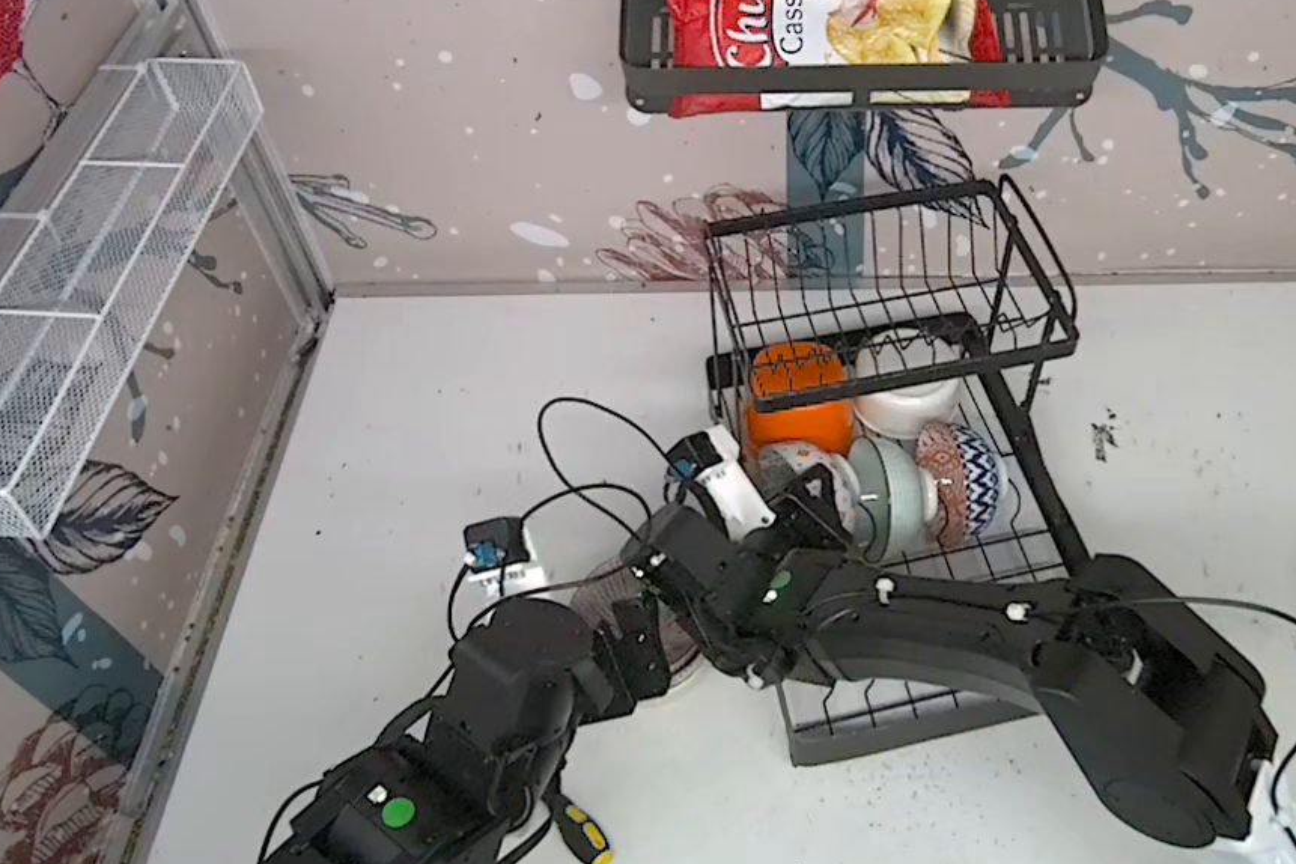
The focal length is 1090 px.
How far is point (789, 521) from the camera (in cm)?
82.9
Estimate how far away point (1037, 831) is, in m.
0.856
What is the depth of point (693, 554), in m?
0.744
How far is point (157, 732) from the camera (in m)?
0.962
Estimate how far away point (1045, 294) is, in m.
0.905
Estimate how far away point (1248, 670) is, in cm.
57.8
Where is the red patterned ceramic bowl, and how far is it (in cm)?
(965, 474), 93.2 cm
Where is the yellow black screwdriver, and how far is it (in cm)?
(577, 828), 83.5 cm
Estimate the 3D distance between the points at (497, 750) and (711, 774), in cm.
35.1
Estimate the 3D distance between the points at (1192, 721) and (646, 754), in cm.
49.1
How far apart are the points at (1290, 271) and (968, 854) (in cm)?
79.5
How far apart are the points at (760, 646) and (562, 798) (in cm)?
28.3
